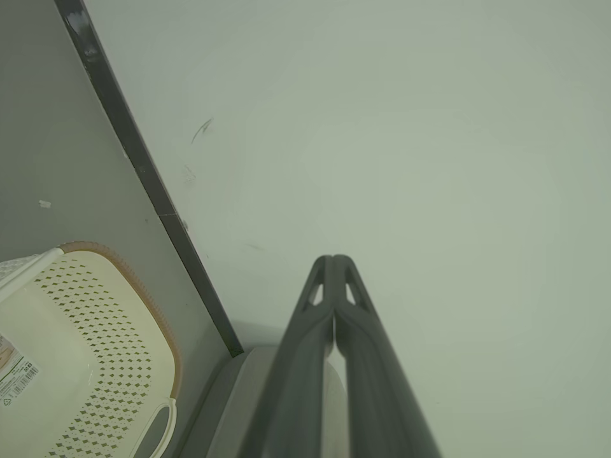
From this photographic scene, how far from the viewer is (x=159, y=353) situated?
497 millimetres

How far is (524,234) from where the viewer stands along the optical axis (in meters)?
0.53

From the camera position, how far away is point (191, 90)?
0.54 m

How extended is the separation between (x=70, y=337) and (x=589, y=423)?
1217 mm

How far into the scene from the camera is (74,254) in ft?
1.24

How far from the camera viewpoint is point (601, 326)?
23.25 inches

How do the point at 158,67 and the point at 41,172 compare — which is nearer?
the point at 41,172

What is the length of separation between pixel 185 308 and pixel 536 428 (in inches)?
39.71

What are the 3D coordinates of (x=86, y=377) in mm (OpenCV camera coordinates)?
(-335, 228, 500)

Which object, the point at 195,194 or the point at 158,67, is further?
the point at 195,194

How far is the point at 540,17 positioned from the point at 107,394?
823 millimetres

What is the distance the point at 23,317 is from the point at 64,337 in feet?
0.22

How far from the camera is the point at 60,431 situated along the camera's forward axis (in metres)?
0.45

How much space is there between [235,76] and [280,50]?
87mm

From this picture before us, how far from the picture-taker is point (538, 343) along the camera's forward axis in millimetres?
653

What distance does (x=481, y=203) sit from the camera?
523 millimetres

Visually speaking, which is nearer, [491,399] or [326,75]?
[326,75]

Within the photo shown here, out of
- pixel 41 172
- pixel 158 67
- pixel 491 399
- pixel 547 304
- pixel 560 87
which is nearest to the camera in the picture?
pixel 560 87

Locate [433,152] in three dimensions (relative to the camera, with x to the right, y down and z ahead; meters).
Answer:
(0.213, -0.128, 0.499)

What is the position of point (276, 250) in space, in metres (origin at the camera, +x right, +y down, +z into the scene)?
(-0.060, 0.048, 0.683)

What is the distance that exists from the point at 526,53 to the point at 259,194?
49.2cm

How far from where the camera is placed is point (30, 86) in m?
0.46

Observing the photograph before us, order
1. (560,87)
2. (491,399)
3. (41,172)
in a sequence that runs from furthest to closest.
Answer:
1. (491,399)
2. (41,172)
3. (560,87)
